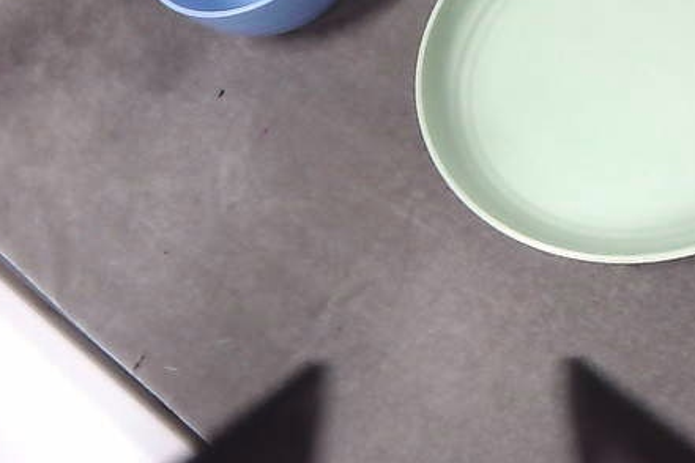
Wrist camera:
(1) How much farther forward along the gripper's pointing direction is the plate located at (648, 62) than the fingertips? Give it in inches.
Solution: 9.5in
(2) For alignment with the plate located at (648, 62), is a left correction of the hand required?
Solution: nope
